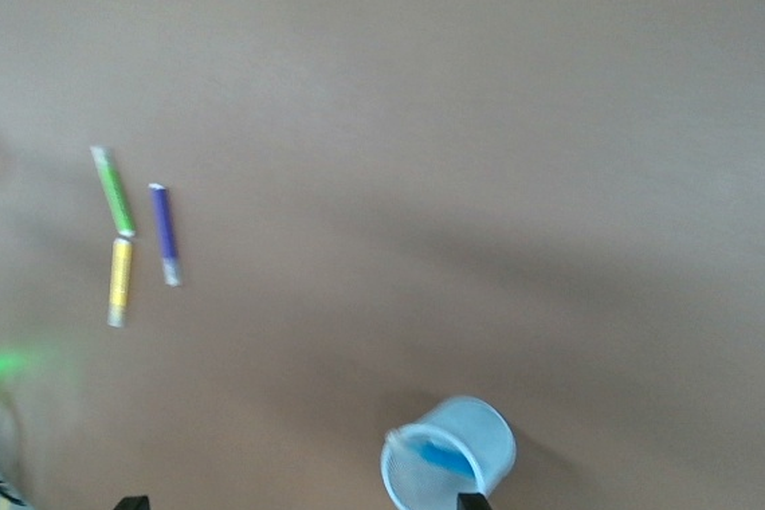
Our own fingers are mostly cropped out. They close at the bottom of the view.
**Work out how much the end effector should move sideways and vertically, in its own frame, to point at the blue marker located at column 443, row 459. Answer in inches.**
4.3 in to the right, then 4.3 in down

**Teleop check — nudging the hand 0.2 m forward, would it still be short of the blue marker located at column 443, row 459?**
yes

